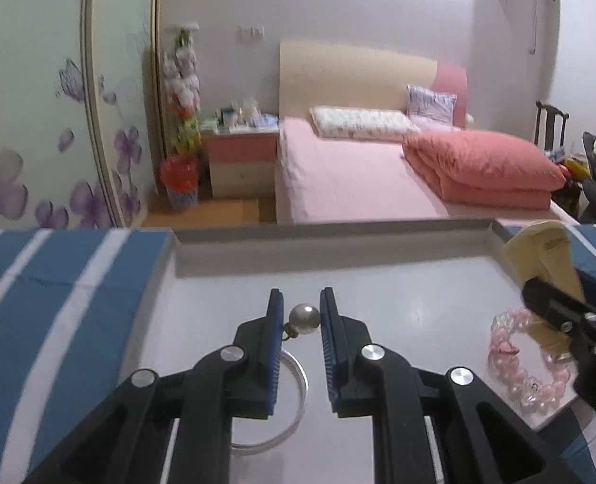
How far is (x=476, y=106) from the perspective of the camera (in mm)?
1914

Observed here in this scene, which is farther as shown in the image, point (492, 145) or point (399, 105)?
point (399, 105)

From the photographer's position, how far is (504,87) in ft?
5.943

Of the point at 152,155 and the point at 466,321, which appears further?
the point at 152,155

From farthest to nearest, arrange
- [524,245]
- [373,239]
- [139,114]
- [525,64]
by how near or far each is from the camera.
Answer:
[525,64]
[139,114]
[373,239]
[524,245]

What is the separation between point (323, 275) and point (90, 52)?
4.546 feet

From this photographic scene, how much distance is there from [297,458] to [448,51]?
8.134 ft

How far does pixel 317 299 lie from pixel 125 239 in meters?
0.207

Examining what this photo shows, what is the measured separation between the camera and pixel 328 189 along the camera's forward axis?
1.057 m

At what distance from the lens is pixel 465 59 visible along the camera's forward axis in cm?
169.6

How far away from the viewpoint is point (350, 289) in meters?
0.224

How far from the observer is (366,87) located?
1.760 metres

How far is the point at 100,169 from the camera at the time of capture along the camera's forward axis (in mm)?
1143

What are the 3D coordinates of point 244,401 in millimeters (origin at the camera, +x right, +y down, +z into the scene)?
(-14, 40, 64)

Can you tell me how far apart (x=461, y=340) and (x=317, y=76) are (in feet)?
6.311

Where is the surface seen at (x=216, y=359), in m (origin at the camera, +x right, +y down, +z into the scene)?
(-0.023, 0.034, 0.076)

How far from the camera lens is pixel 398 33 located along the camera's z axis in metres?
1.601
